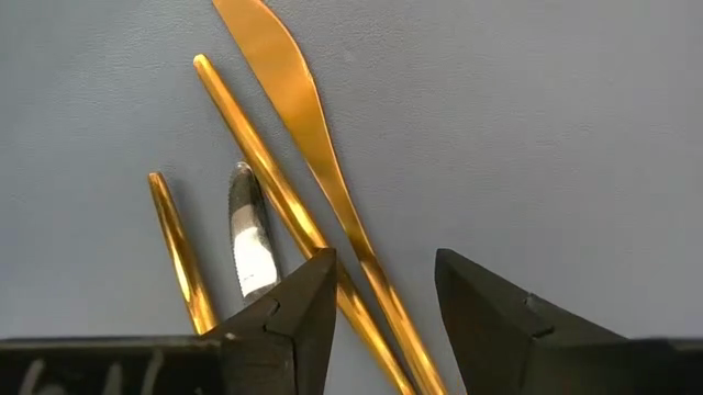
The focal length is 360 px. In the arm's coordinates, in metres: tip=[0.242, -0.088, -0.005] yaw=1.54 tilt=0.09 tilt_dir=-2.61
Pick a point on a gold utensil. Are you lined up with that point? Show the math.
Gold utensil: at (287, 202)
Going straight down, the gripper lands at: (386, 248)
Error right in the picture ~ -0.032 m
Error up in the picture ~ 0.017 m
Picture right, in the arm's axes = (cos(yaw), sin(yaw)) = (cos(1.54), sin(1.54)) = (0.031, 1.000)
Picture up, in the arm's axes = (-sin(yaw), cos(yaw)) = (-1.000, 0.031)
Move = error right * picture right + error up * picture up = -0.032 * (0.031, 1.000) + 0.017 * (-1.000, 0.031) = (-0.018, -0.031) m
Target = tip + move = (0.242, -0.088) + (-0.018, -0.031) = (0.224, -0.119) m
Length of the move = sqrt((-0.018)**2 + (-0.031)**2) = 0.036 m
Lined up (within 0.02 m)? 0.036 >= 0.02, so no
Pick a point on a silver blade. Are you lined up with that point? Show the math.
Silver blade: at (253, 251)
Going straight down, the gripper lands at: (386, 248)
Error right in the picture ~ -0.043 m
Error up in the picture ~ 0.002 m
Picture right, in the arm's axes = (cos(yaw), sin(yaw)) = (cos(1.54), sin(1.54)) = (0.031, 1.000)
Picture up, in the arm's axes = (-sin(yaw), cos(yaw)) = (-1.000, 0.031)
Move = error right * picture right + error up * picture up = -0.043 * (0.031, 1.000) + 0.002 * (-1.000, 0.031) = (-0.003, -0.043) m
Target = tip + move = (0.242, -0.088) + (-0.003, -0.043) = (0.239, -0.131) m
Length of the move = sqrt((-0.003)**2 + (-0.043)**2) = 0.043 m
Lined up (within 0.02 m)? 0.043 >= 0.02, so no
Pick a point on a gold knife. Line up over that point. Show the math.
Gold knife: at (267, 44)
Going straight down, the gripper lands at: (386, 248)
Error right in the picture ~ -0.036 m
Error up in the picture ~ 0.064 m
Picture right, in the arm's axes = (cos(yaw), sin(yaw)) = (cos(1.54), sin(1.54)) = (0.031, 1.000)
Picture up, in the arm's axes = (-sin(yaw), cos(yaw)) = (-1.000, 0.031)
Move = error right * picture right + error up * picture up = -0.036 * (0.031, 1.000) + 0.064 * (-1.000, 0.031) = (-0.065, -0.034) m
Target = tip + move = (0.242, -0.088) + (-0.065, -0.034) = (0.177, -0.122) m
Length of the move = sqrt((-0.065)**2 + (-0.034)**2) = 0.073 m
Lined up before moving (within 0.02 m)? 0.073 >= 0.02, so no
